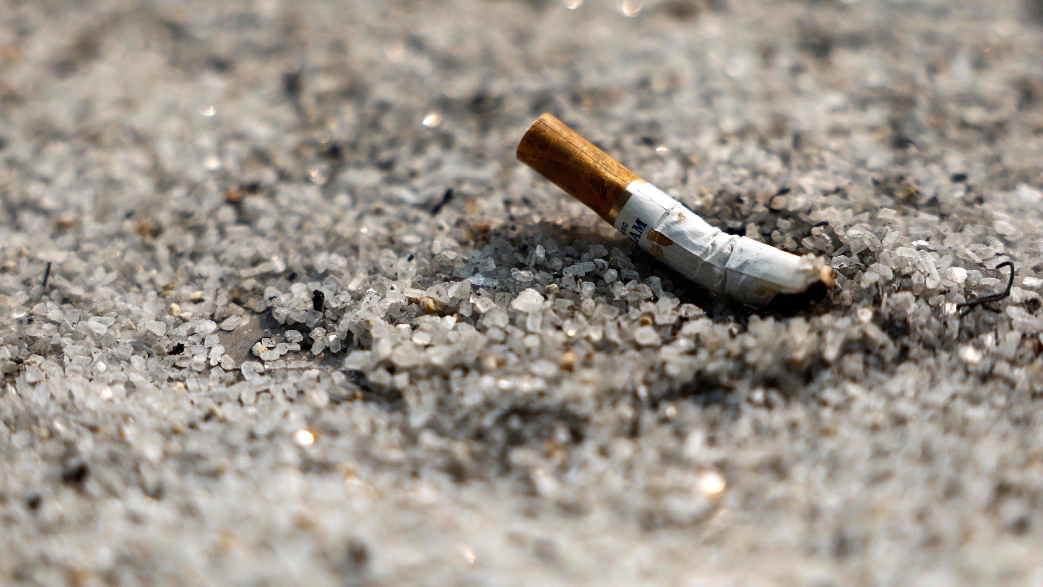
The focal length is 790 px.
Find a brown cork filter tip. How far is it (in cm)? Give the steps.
Location: (575, 165)
Endpoints: (527, 132), (619, 196)
Size in the image = √((619 − 527)² + (196 − 132)²) = 112 px
Physical size ≈ 1.8 cm
Depth = focal length × physical size ÷ size in the image = 790 × 1.8 ÷ 112 = 12.7 cm
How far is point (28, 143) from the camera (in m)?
0.16
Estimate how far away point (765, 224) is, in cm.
13.2
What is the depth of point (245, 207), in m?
0.15
